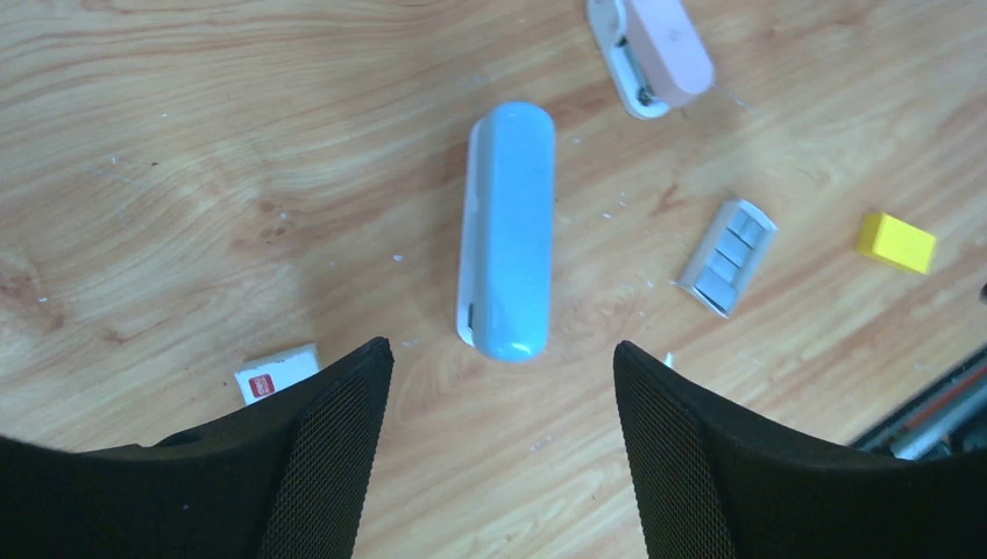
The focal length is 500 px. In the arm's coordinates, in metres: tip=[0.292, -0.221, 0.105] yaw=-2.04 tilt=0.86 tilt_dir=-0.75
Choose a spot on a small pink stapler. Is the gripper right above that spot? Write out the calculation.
Small pink stapler: pixel (648, 41)
Spot straight below the gripper: (443, 313)
Offset right in the picture ≈ 0.081 m
Offset up in the picture ≈ 0.121 m
Picture right, in the arm's axes = (cos(yaw), sin(yaw)) = (cos(-2.04), sin(-2.04)) = (-0.452, -0.892)
Picture up, in the arm's axes = (-sin(yaw), cos(yaw)) = (0.892, -0.452)
Move = offset right × picture right + offset up × picture up = 0.081 × (-0.452, -0.892) + 0.121 × (0.892, -0.452) = (0.071, -0.127) m
Target = tip + move = (0.292, -0.221) + (0.071, -0.127) = (0.363, -0.348) m
Length of the move = √(0.071² + (-0.127)²) = 0.145 m
Lined up (within 0.02 m)? 0.145 ≥ 0.02, so no
